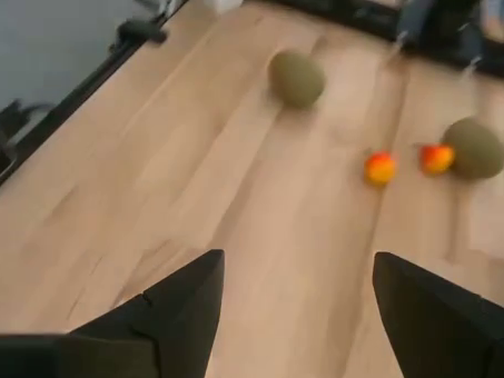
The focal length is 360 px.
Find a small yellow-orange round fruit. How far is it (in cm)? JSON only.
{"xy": [379, 165], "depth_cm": 36.9}
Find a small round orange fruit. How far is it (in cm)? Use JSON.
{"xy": [436, 153], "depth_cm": 38.7}
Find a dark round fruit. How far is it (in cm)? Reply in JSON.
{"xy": [481, 153], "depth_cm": 38.1}
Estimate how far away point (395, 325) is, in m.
0.09
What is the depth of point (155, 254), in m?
0.31
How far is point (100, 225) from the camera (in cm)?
31.6
